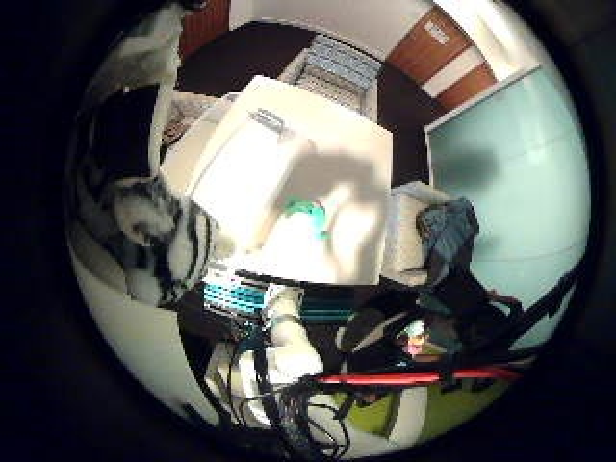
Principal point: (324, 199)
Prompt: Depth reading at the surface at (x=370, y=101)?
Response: About 1.076 m.

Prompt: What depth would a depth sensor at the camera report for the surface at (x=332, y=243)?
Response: About 0.522 m.

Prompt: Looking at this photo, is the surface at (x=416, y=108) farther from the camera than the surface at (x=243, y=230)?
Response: Yes.

